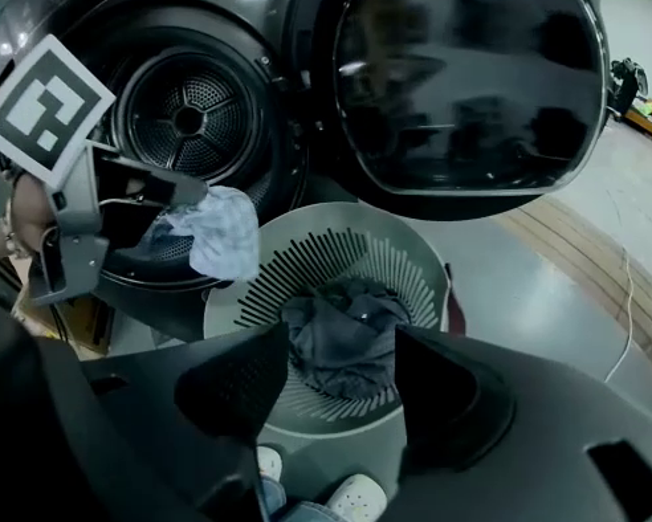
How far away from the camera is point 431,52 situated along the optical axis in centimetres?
11.8

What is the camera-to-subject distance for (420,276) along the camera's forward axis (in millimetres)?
297

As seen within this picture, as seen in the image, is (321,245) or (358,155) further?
(321,245)

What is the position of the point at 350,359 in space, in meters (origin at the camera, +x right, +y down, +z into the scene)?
(0.044, 0.188, 0.367)

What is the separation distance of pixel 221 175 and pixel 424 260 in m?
0.73

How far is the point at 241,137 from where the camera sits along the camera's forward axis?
0.61m

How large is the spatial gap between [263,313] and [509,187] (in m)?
0.49

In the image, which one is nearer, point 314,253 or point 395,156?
point 395,156

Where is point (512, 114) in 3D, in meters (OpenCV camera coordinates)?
(0.226, -0.171, 0.143)

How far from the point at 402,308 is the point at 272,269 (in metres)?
0.28

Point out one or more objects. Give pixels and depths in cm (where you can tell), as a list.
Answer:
- basket [316,261]: 47.3 cm
- cloth [223,232]

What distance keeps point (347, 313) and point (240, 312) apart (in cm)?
21.6

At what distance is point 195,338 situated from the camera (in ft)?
1.65

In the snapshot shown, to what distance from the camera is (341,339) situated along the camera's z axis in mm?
392

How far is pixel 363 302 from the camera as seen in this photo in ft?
1.42

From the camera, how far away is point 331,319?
42.0 centimetres

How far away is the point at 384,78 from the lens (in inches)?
5.89

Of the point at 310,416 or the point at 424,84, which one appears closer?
the point at 424,84
